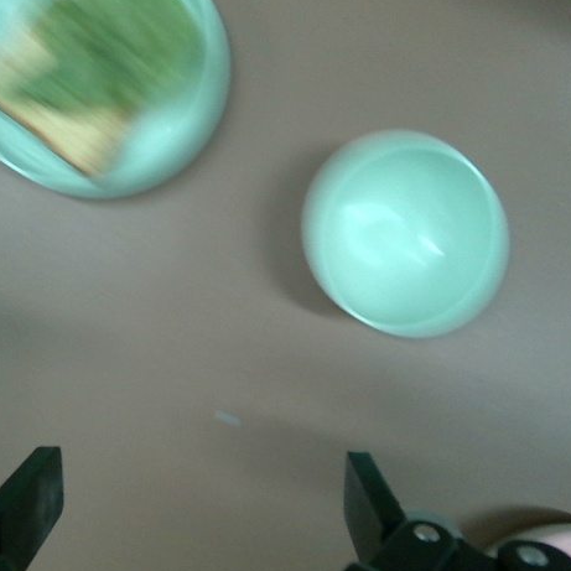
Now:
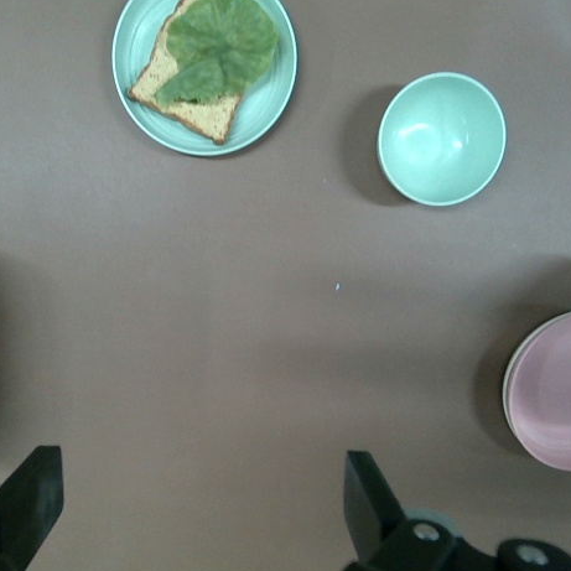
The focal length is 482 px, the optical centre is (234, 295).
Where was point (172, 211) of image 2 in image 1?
[3, 259]
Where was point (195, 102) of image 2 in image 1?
[56, 106]
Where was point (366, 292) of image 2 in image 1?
[267, 434]
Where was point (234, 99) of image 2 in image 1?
[116, 117]
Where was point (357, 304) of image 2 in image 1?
[251, 448]
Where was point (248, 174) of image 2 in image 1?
[125, 228]
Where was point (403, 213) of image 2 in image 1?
[335, 328]
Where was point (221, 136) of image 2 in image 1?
[89, 165]
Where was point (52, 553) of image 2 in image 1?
out of view
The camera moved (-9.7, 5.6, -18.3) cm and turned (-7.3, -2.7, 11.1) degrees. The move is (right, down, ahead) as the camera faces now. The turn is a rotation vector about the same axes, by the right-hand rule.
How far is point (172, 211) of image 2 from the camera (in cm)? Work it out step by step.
Same point in image 1: (3, 259)
Lens distortion: small
Corrected for the turn = (3, 259) rotated by (7.3, 2.7, -11.1) degrees = (19, 241)
Shift in x = 19 - 172 = -153 px
Pixels from centre = 19 - 234 = -215 px
Depth = (focal length × move right - pixels from centre × move ahead) / shift = (482 × (-9.7) - (-215) × (-18.3)) / (-153) = (-4675.4 - 3934.5) / (-153) = -8609.9 / (-153) = 56.3 cm
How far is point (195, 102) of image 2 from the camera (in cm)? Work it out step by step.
Same point in image 1: (56, 106)
Lens distortion: small
Corrected for the turn = (56, 106) rotated by (7.3, 2.7, -11.1) degrees = (32, 74)
Shift in x = 32 - 195 = -163 px
Pixels from centre = 32 - 234 = -202 px
Depth = (focal length × move right - pixels from centre × move ahead) / shift = (482 × (-9.7) - (-202) × (-18.3)) / (-163) = (-4675.4 - 3696.6) / (-163) = -8372 / (-163) = 51.4 cm
